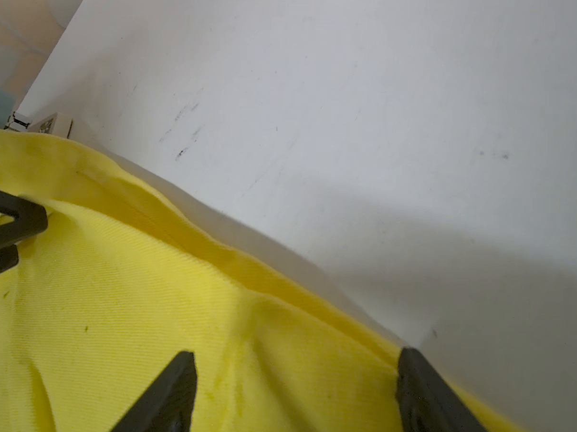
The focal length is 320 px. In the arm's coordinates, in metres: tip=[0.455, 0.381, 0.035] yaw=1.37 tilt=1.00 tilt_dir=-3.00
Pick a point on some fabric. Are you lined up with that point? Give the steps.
Fabric: pixel (23, 365)
Spot straight below the gripper: (316, 371)
Error right in the image ≈ -0.188 m
Error up in the image ≈ -0.002 m
Image right, in the arm's axes = (cos(yaw), sin(yaw)) = (cos(1.37), sin(1.37)) = (0.199, 0.980)
Image up, in the arm's axes = (-sin(yaw), cos(yaw)) = (-0.980, 0.199)
Move = error right × image right + error up × image up = -0.188 × (0.199, 0.980) + (-0.002) × (-0.980, 0.199) = (-0.035, -0.185) m
New position = tip + move = (0.455, 0.381) + (-0.035, -0.185) = (0.420, 0.196) m
Distance to move = √((-0.035)² + (-0.185)²) = 0.188 m
Lined up (within 0.02 m)? 0.188 ≥ 0.02, so no
